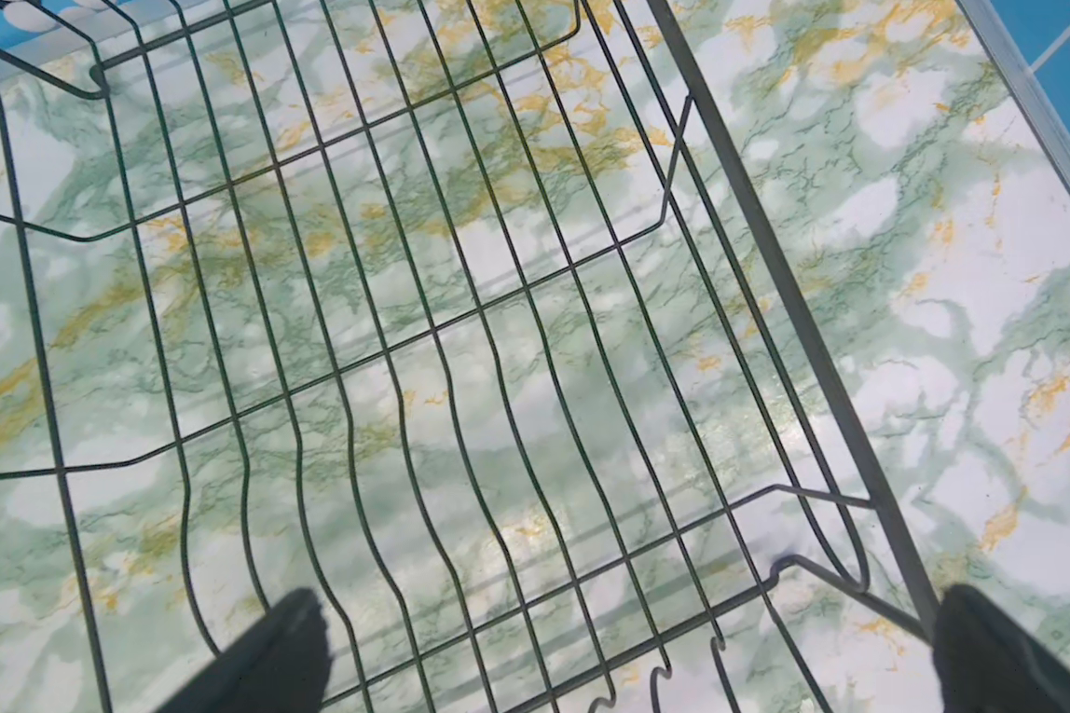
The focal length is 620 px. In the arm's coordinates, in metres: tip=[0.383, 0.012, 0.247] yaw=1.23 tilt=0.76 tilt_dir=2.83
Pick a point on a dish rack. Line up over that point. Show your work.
Dish rack: at (500, 366)
Going straight down, the gripper lands at: (627, 519)
Offset right in the picture ~ -0.069 m
Offset up in the picture ~ 0.071 m
Picture right, in the arm's axes = (cos(yaw), sin(yaw)) = (cos(1.23), sin(1.23)) = (0.334, 0.942)
Picture up, in the arm's axes = (-sin(yaw), cos(yaw)) = (-0.942, 0.334)
Move = offset right * picture right + offset up * picture up = -0.069 * (0.334, 0.942) + 0.071 * (-0.942, 0.334) = (-0.090, -0.041) m
Target = tip + move = (0.383, 0.012) + (-0.090, -0.041) = (0.293, -0.029) m
Distance to move = sqrt((-0.090)**2 + (-0.041)**2) = 0.099 m
Lined up before moving (within 0.02 m)? 0.099 >= 0.02, so no
